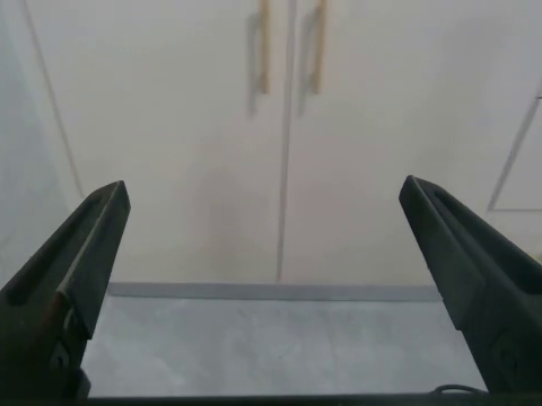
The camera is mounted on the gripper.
How far back from the lens is the doors at column 217, row 147, in m? Just the number.
0.676
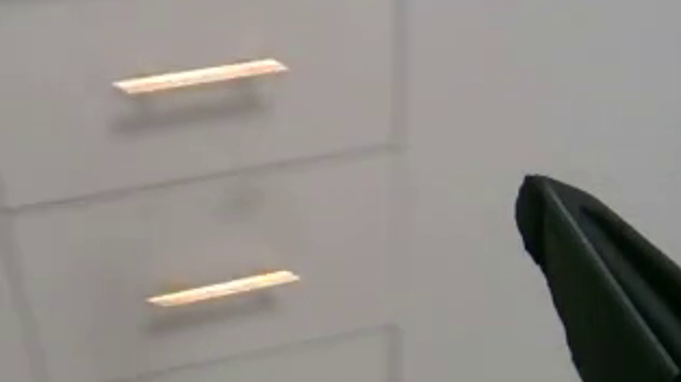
How far back from the lens is the spot at column 387, row 357, in m? Just the number.
0.901
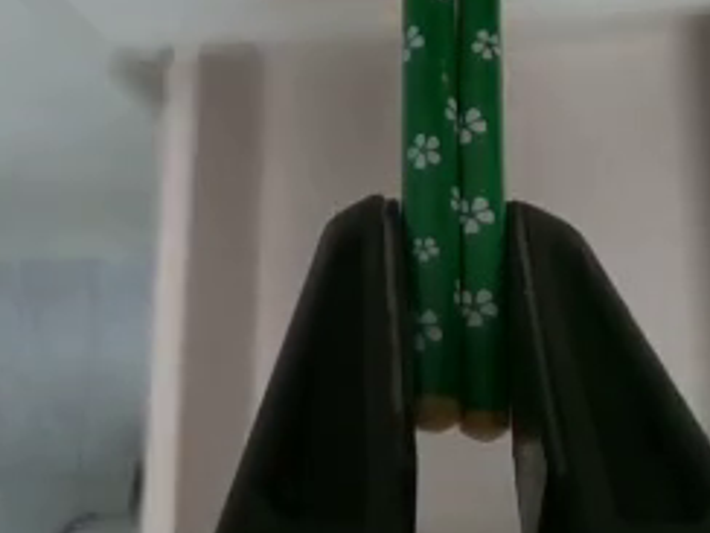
How far back from the lens is the open drawer at column 283, row 234, in m? Just the number.
0.684
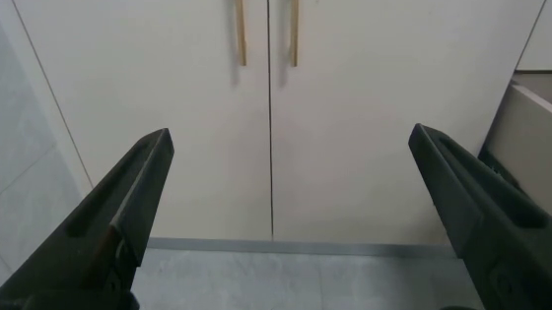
How far back from the lens is the cupboard doors at column 270, row 88, in m? Just the number.
0.572
